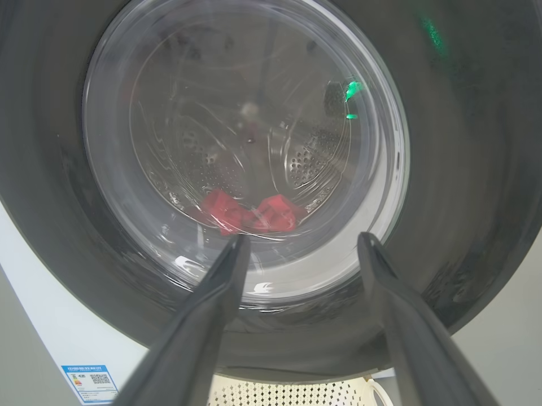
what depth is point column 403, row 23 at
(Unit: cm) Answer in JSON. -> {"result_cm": 23.6}
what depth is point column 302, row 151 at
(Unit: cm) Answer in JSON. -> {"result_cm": 37.2}
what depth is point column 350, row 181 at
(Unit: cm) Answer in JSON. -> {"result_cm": 35.2}
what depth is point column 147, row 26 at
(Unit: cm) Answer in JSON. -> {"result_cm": 27.9}
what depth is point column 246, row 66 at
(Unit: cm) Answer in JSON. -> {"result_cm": 32.1}
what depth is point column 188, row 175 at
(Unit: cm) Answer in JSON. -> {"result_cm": 39.2}
